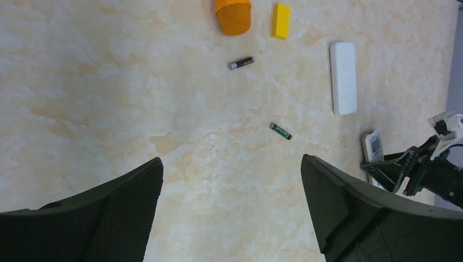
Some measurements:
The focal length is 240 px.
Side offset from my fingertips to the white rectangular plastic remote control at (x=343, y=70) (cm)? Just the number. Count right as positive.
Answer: 19.9
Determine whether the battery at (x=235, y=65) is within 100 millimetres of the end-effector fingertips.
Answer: No.
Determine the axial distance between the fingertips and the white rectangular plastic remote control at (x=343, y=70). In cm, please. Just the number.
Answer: 28.5
